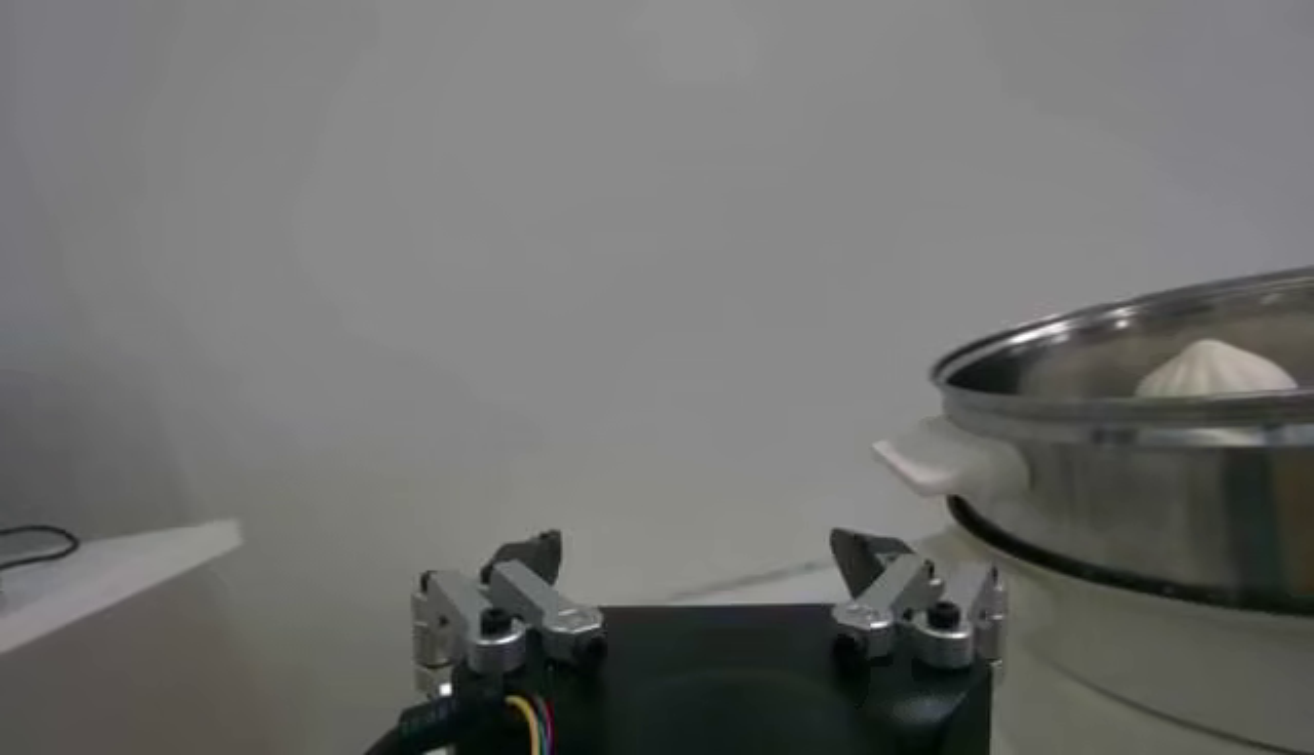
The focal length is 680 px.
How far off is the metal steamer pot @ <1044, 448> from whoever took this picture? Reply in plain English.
About 0.267m.
